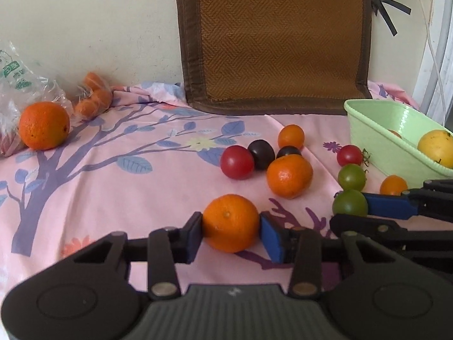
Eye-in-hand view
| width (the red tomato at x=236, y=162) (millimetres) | 29 |
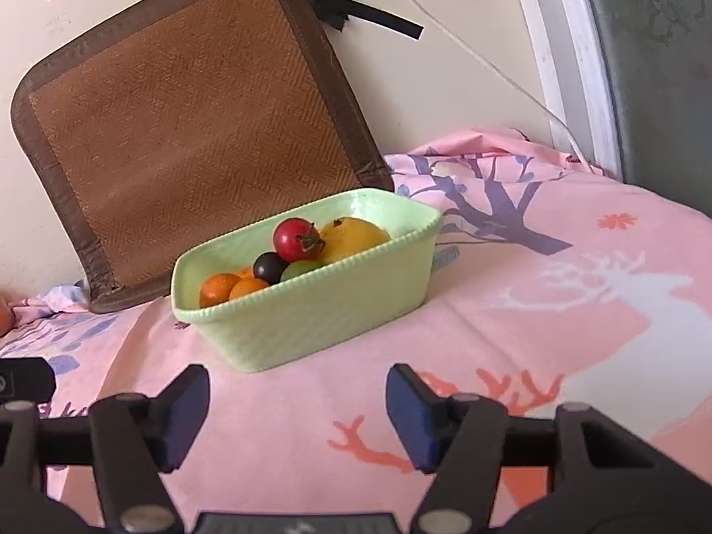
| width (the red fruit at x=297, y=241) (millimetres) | 27 |
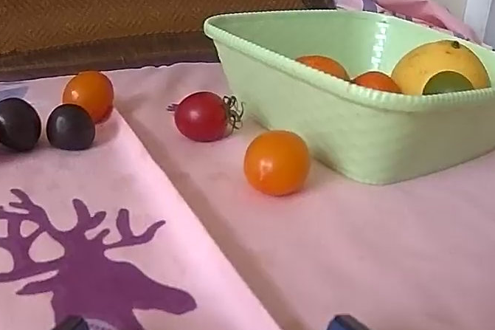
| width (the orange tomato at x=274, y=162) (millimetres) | 30 |
